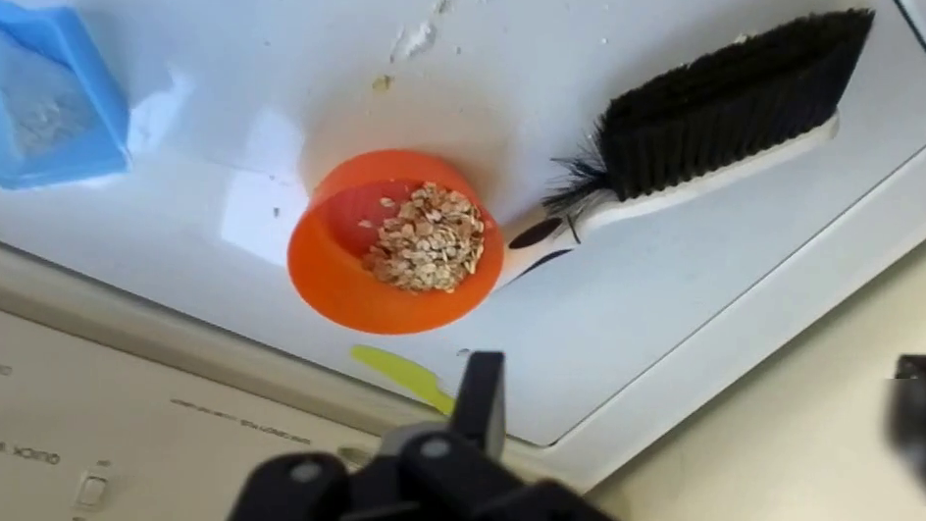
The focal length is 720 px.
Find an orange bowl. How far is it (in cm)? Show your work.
Pixel: (341, 290)
Endpoints: (334, 169), (444, 325)
Size in the image = √((444 − 334)² + (325 − 169)²) = 191 px
True size ≈ 11.6 cm
Distance from the camera = focal length × true size / size in the image = 720 × 11.6 / 191 = 43.7 cm
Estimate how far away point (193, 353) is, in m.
0.490
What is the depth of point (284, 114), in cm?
38.7
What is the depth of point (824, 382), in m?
0.671
